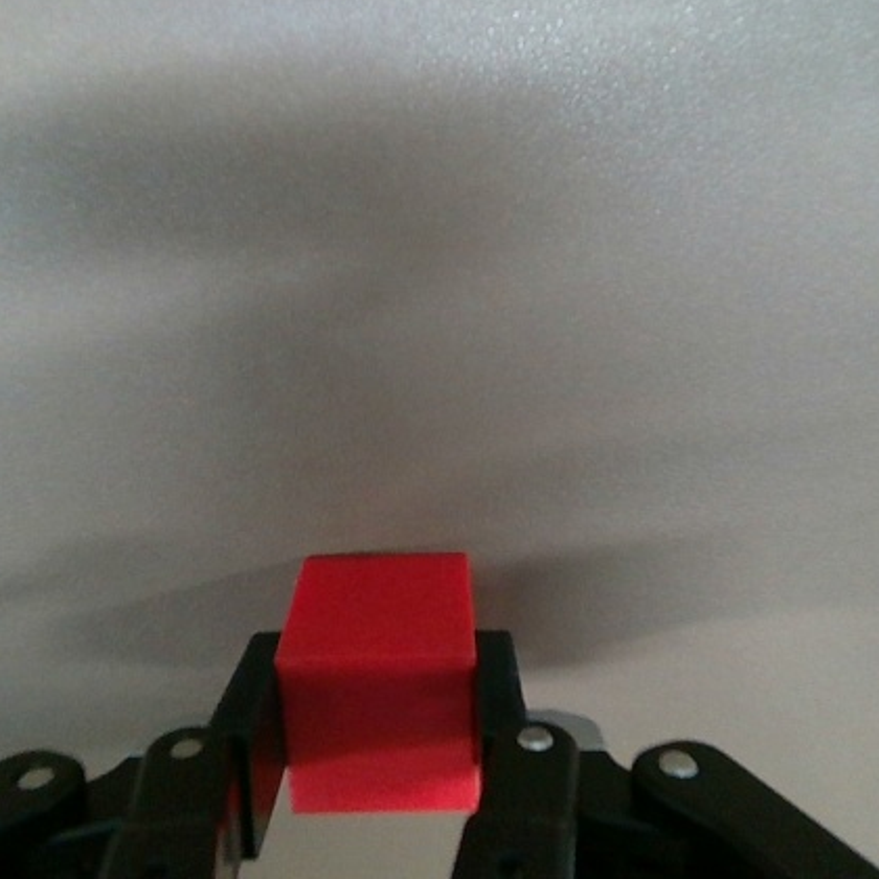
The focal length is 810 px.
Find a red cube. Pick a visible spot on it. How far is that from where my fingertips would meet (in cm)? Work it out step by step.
Where the fingertips would meet: at (380, 675), depth ≈ 16.4 cm
Red cube: at (375, 658), depth ≈ 14.1 cm
Forward = object depth - fingertip depth = 14.1 - 16.4 = -2.3 cm
Right of the fingertips ≈ 0.1 cm
Down from the fingertips ≈ -1.1 cm
Total distance = √(forward² + right² + down²) = √((-2.3)² + 0.1² + (-1.1)²) = 2.6 cm
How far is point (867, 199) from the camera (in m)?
0.148
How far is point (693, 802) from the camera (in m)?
0.100
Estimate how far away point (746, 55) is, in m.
0.140
